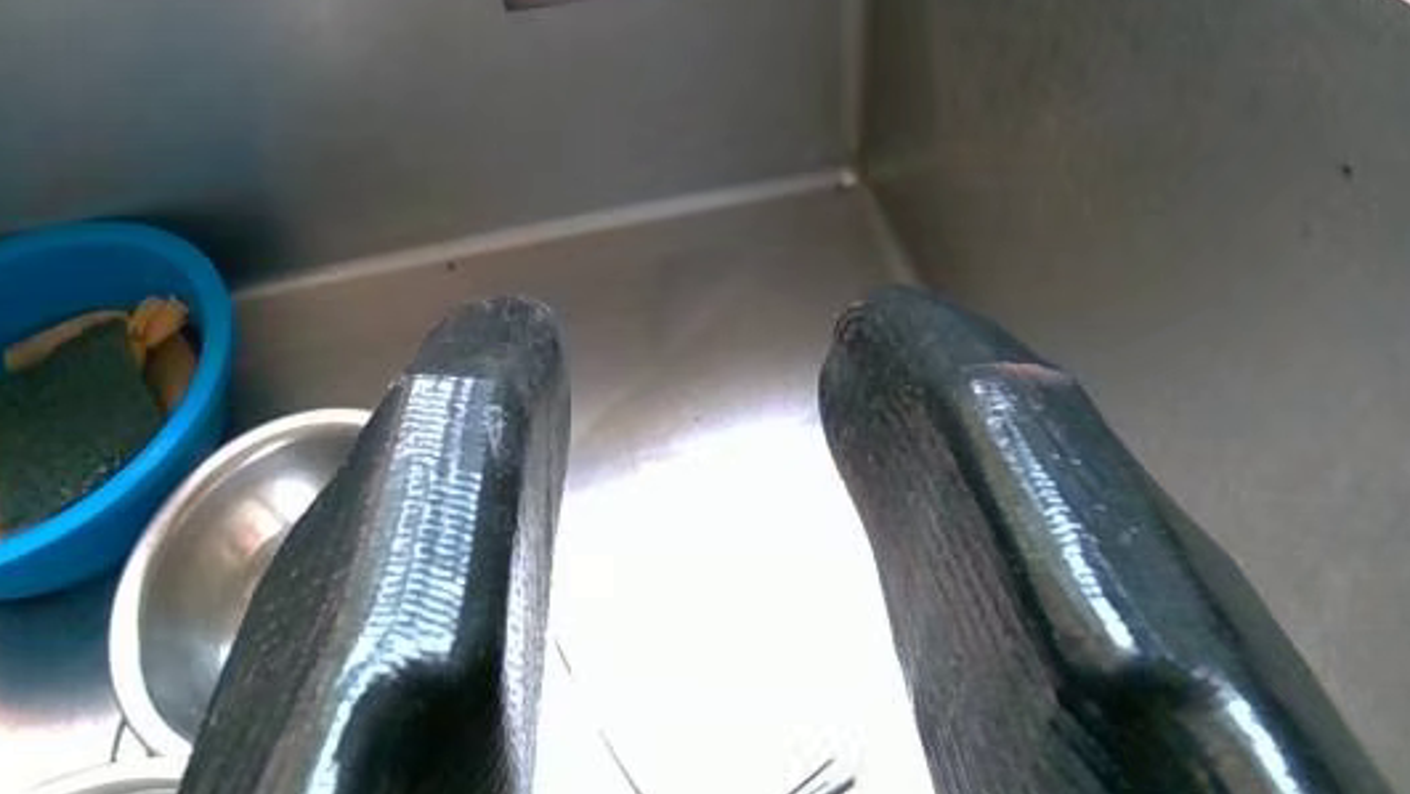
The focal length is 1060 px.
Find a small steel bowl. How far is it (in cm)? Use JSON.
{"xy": [197, 564], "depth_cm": 34.6}
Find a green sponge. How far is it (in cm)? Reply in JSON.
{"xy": [67, 418], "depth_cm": 39.4}
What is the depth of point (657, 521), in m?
0.36
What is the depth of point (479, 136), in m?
0.43
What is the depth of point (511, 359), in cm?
7.9
